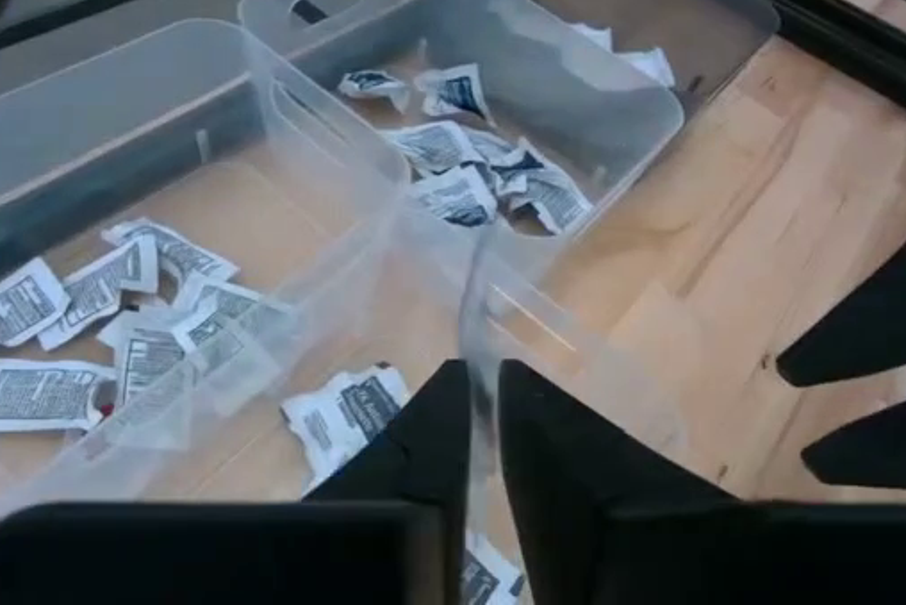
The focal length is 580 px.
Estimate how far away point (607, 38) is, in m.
0.409
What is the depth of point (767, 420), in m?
0.293
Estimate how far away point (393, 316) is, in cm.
28.9
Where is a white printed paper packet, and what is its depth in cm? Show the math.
Position in the image: (31, 397)
Opposite edges: (36, 363), (36, 430)
Span in the image = 430 - 363 = 67 px
Physical span ≈ 2.8 cm
Distance from the camera = focal length × physical span / span in the image = 580 × 2.8 / 67 = 24.2 cm
